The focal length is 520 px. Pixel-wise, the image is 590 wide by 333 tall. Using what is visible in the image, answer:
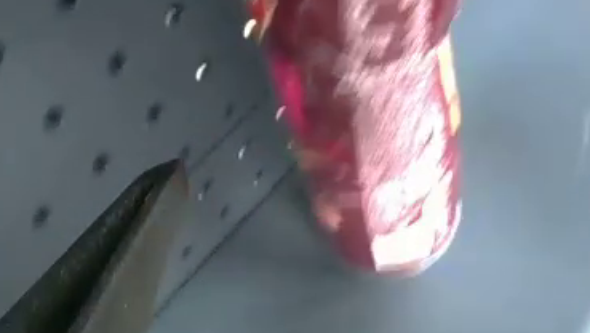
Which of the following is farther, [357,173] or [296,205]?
[296,205]

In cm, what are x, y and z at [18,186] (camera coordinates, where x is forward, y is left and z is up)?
(16.2, 8.1, -0.6)

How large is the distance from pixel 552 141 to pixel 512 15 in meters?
0.092

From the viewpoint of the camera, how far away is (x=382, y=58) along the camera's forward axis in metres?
0.125

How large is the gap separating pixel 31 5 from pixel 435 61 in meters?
0.103

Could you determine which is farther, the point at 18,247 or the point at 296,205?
the point at 296,205

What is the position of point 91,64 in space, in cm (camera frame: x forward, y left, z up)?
(16.1, 5.8, 2.9)

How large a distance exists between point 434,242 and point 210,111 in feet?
0.328

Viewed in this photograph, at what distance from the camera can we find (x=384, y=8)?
11.3 cm

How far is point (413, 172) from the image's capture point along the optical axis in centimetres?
16.3

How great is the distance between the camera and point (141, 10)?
16.4 centimetres

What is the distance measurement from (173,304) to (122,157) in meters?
0.084

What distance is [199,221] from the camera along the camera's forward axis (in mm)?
233

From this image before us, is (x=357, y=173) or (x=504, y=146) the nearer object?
(x=357, y=173)

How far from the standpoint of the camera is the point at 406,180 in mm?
165

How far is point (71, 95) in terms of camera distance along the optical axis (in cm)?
16.0

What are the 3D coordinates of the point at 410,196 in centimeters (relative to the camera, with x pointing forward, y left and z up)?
(17.2, -3.9, -1.0)

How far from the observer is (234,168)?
0.769ft

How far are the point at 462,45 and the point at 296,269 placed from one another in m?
0.162

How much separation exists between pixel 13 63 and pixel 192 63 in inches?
2.29

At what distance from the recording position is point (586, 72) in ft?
0.901
